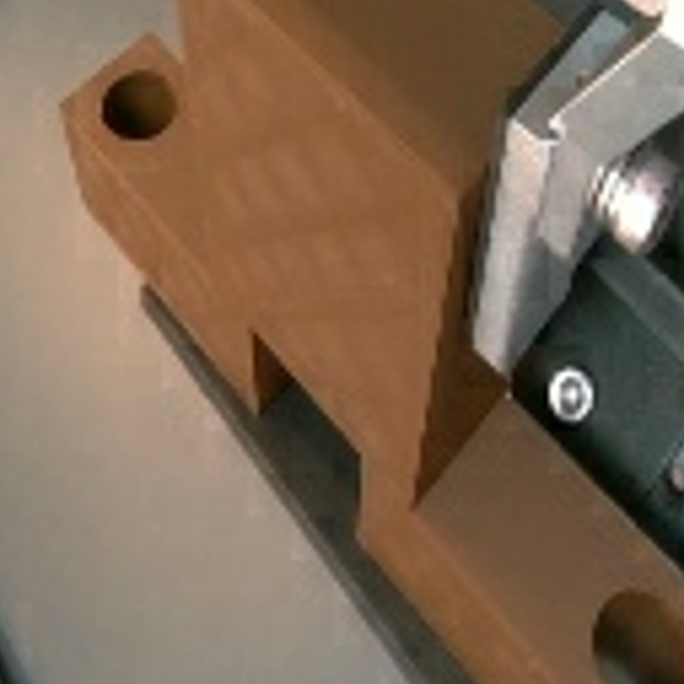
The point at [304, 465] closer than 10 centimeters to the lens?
no
